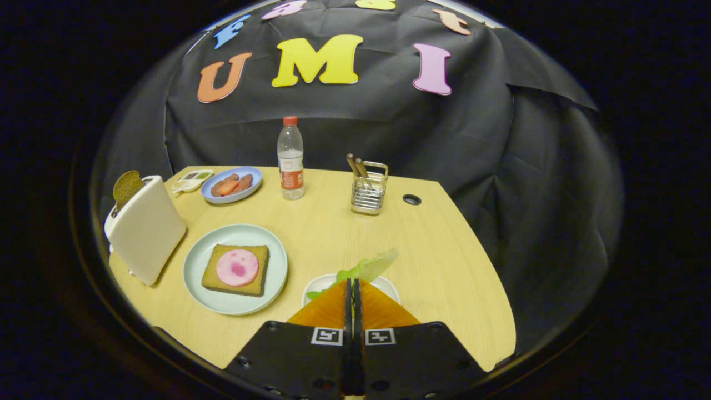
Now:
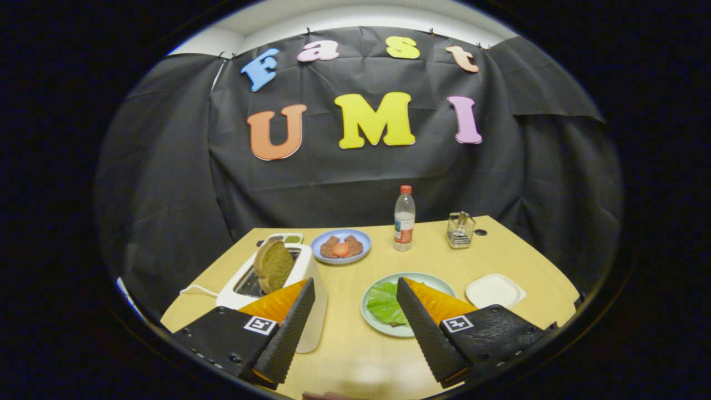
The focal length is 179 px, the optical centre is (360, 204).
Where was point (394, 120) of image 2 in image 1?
[335, 59]
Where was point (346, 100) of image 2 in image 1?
[289, 43]
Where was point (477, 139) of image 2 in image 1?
[444, 90]
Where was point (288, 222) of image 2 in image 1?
[216, 160]
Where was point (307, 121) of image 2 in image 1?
[248, 65]
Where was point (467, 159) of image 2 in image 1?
[427, 111]
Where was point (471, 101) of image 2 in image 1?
[446, 53]
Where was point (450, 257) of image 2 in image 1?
[340, 221]
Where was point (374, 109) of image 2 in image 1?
[316, 49]
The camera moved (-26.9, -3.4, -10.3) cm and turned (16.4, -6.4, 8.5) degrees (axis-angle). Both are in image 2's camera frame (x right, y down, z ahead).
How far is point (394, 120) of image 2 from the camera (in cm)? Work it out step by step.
In image 1: (335, 59)
Lens distortion: too large to triangulate
Depth ≈ 72.6 cm
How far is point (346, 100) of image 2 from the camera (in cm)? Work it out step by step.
In image 1: (289, 43)
Lens distortion: too large to triangulate
Depth ≈ 68.6 cm
